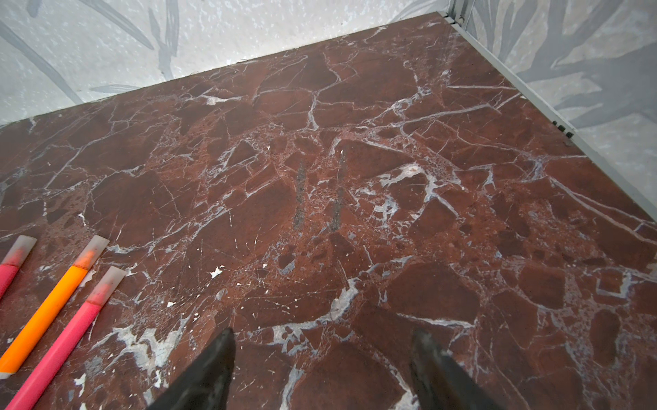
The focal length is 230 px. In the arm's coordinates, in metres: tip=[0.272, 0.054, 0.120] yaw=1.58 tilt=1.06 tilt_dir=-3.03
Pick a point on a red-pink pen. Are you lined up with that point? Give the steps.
Red-pink pen: at (46, 369)
Going straight down, the gripper lands at: (341, 354)
Gap right in the image ≈ -0.262 m
Gap up in the image ≈ -0.009 m
Image right, in the arm's axes = (cos(yaw), sin(yaw)) = (cos(1.58), sin(1.58)) = (-0.009, 1.000)
Image up, in the arm's axes = (-sin(yaw), cos(yaw)) = (-1.000, -0.009)
Move = gap right × image right + gap up × image up = -0.262 × (-0.009, 1.000) + (-0.009) × (-1.000, -0.009) = (0.011, -0.262) m
New position = tip + move = (0.272, 0.054) + (0.011, -0.262) = (0.283, -0.208) m
Distance to move = √(0.011² + (-0.262)²) = 0.262 m
Lined up (within 0.02 m)? 0.262 ≥ 0.02, so no
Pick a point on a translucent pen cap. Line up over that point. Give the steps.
Translucent pen cap: at (85, 261)
Going straight down, the gripper lands at: (341, 354)
Gap right in the image ≈ -0.280 m
Gap up in the image ≈ 0.087 m
Image right, in the arm's axes = (cos(yaw), sin(yaw)) = (cos(1.58), sin(1.58)) = (-0.009, 1.000)
Image up, in the arm's axes = (-sin(yaw), cos(yaw)) = (-1.000, -0.009)
Move = gap right × image right + gap up × image up = -0.280 × (-0.009, 1.000) + 0.087 × (-1.000, -0.009) = (-0.084, -0.281) m
New position = tip + move = (0.272, 0.054) + (-0.084, -0.281) = (0.188, -0.227) m
Distance to move = √((-0.084)² + (-0.281)²) = 0.293 m
Lined up to begin with (within 0.02 m)? 0.293 ≥ 0.02, so no
